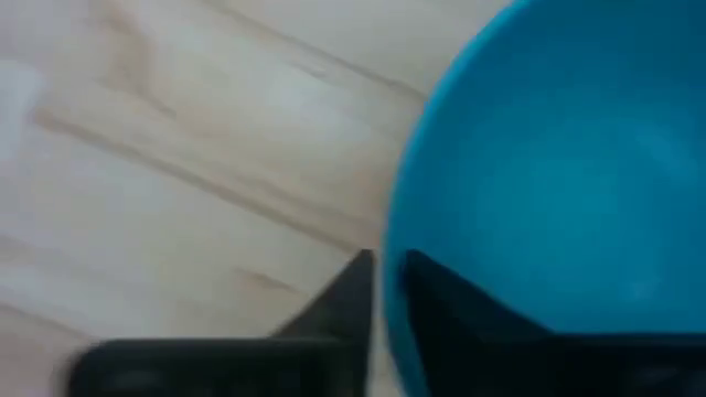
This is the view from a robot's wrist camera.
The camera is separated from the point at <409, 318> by 0.10 meters.
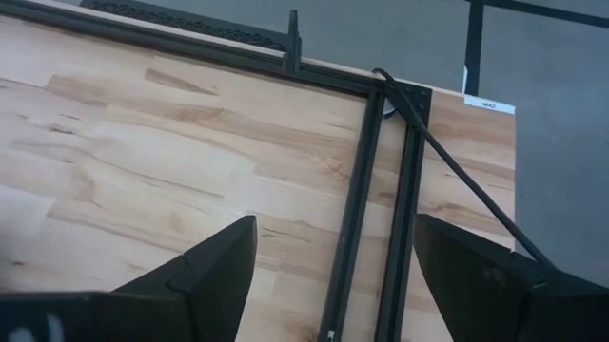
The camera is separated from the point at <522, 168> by 1.34 meters.
